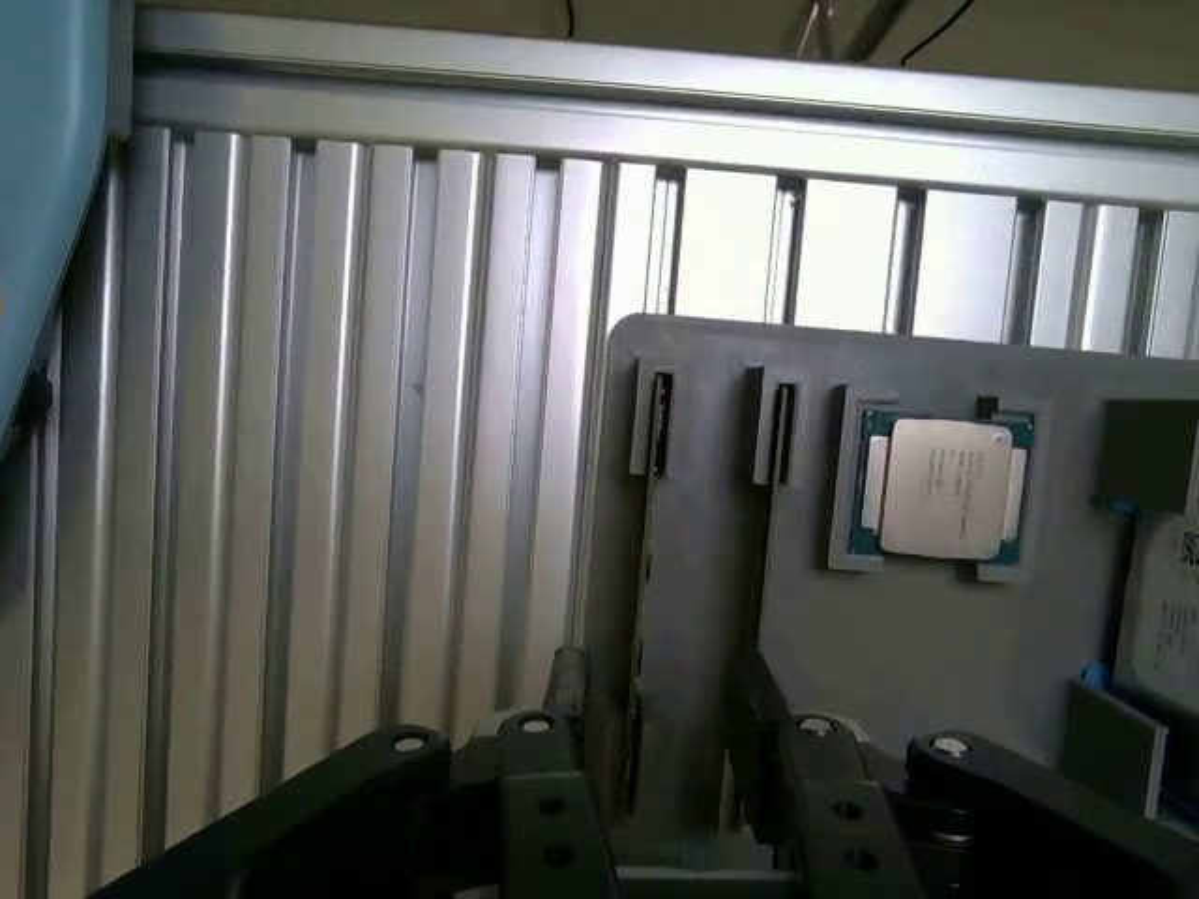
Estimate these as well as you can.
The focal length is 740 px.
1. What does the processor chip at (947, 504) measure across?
~38 millimeters
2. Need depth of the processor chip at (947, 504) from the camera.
~225 millimeters
